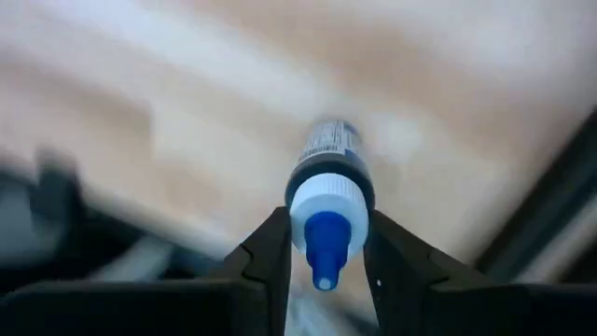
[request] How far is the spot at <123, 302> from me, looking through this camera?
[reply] 3.6 centimeters
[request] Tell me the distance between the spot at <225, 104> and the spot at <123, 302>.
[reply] 16.4 centimeters
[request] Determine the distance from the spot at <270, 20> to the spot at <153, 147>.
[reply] 11.2 centimeters
